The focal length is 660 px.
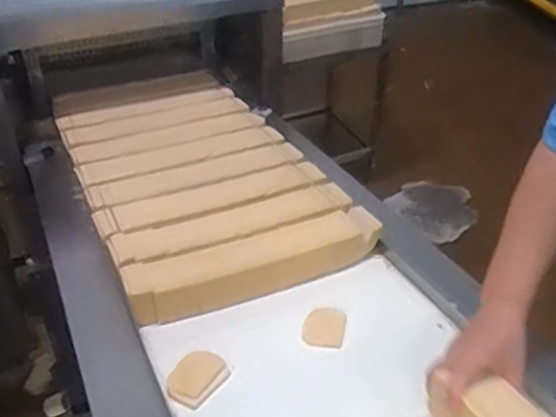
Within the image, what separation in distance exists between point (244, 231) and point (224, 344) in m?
0.201

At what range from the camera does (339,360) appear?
853 millimetres

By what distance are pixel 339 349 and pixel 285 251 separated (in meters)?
0.174

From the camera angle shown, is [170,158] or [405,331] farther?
[170,158]

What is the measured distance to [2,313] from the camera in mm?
1849

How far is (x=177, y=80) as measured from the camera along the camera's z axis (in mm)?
1602

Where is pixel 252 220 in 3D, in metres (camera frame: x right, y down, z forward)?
(-0.040, 0.020, 1.053)

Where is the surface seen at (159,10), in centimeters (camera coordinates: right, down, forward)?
(-24.4, -40.8, 137.8)

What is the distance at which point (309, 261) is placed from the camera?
980mm

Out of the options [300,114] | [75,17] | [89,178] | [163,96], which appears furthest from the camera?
[300,114]

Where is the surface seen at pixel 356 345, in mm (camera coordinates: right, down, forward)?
(103, 180, 869)

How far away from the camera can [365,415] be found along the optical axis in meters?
0.777

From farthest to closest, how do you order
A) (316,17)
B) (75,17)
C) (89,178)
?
(316,17) → (75,17) → (89,178)

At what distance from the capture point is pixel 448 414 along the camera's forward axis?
2.226ft

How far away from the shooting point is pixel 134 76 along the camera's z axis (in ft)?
5.576

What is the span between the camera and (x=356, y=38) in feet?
7.652

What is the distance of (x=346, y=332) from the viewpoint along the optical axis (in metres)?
0.890

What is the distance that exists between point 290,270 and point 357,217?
147mm

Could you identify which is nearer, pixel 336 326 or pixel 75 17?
pixel 336 326

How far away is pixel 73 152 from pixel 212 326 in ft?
1.812

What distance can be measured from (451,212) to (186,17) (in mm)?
1488

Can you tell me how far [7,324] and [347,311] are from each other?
1282mm
